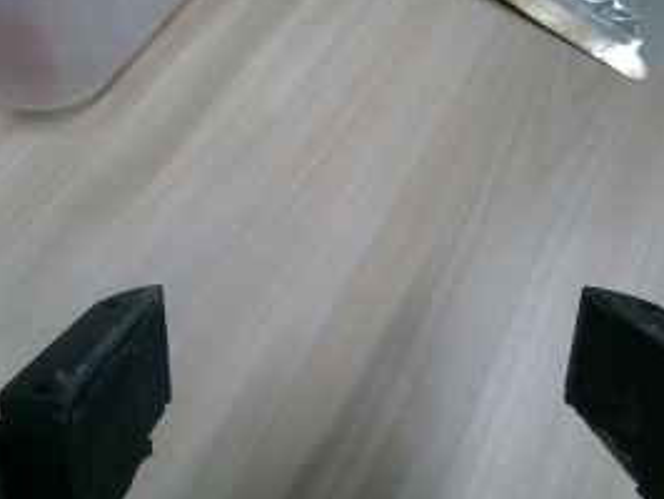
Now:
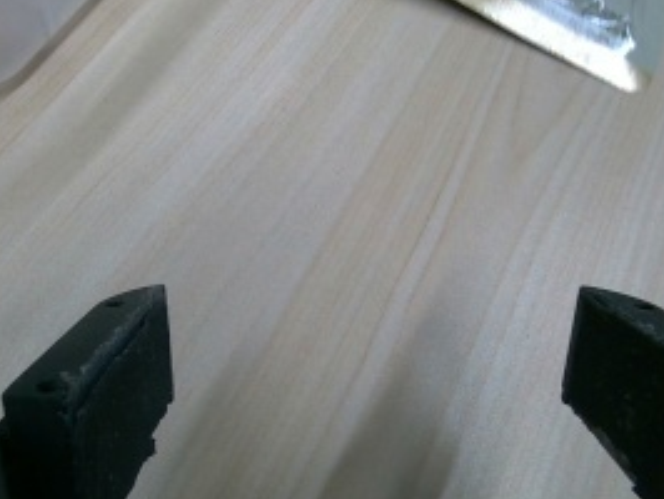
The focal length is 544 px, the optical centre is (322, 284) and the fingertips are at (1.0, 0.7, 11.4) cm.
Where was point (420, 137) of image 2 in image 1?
[453, 155]
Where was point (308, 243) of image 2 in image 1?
[355, 249]
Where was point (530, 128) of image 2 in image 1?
[551, 149]
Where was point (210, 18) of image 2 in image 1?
[265, 44]
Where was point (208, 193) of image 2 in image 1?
[267, 202]
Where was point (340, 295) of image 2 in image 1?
[384, 296]
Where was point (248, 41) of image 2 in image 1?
[298, 65]
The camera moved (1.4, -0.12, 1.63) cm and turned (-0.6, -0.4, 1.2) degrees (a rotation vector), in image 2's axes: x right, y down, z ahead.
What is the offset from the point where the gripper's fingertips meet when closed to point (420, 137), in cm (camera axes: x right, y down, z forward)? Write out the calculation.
Same point in image 1: (453, 155)
Lens distortion: small
With the camera's turn undone = (453, 155) rotated by (0.6, 0.4, -1.2) degrees = (455, 146)
Parallax in x = 455 - 420 = 35 px
Pixels from centre = 455 - 322 = 133 px
Depth = (focal length * move right - pixels from centre * move ahead) / parallax = (544 * 1.4 - 133 * 1.63) / 35 = (761.6 - 216.79) / 35 = 544.81 / 35 = 15.6 cm
Right of the camera = (x - centre x) * depth / focal length = (420 - 322) * 15.6 / 544 = 2.8 cm
Down from the camera = (y - centre y) * depth / focal length = (137 - 284) * 15.6 / 544 = -4.2 cm
From the fingertips = (right, down, depth) - fingertips = (2.8, -4.2, 15.6) - (1.0, 0.7, 11.4) = (1.8, -4.9, 4.2) cm
Between the fingers? no
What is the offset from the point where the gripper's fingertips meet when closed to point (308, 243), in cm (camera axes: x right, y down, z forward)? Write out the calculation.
Same point in image 1: (355, 249)
Lens distortion: small
With the camera's turn undone = (355, 249) rotated by (0.6, 0.4, -1.2) degrees = (358, 243)
Parallax in x = 358 - 308 = 50 px
Pixels from centre = 358 - 322 = 36 px
Depth = (focal length * move right - pixels from centre * move ahead) / parallax = (544 * 1.4 - 36 * 1.63) / 50 = (761.6 - 58.68) / 50 = 702.92 / 50 = 14.1 cm
Right of the camera = (x - centre x) * depth / focal length = (308 - 322) * 14.1 / 544 = -0.4 cm
Down from the camera = (y - centre y) * depth / focal length = (243 - 284) * 14.1 / 544 = -1.1 cm
From the fingertips = (right, down, depth) - fingertips = (-0.4, -1.1, 14.1) - (1.0, 0.7, 11.4) = (-1.4, -1.8, 2.7) cm
Between the fingers? no
